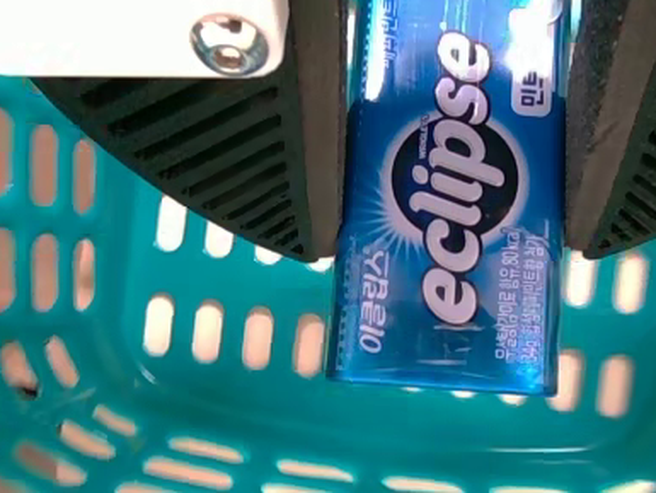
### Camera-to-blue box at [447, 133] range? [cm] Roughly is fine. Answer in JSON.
{"result_cm": 11}

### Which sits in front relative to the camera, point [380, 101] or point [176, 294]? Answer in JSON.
{"result": "point [380, 101]"}

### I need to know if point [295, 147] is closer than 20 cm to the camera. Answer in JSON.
{"result": true}

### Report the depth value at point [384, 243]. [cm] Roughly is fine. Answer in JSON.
{"result_cm": 11}

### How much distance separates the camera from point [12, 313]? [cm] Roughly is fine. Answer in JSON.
{"result_cm": 20}

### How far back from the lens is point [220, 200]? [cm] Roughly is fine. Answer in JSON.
{"result_cm": 11}

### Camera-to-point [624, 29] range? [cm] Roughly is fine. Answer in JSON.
{"result_cm": 7}

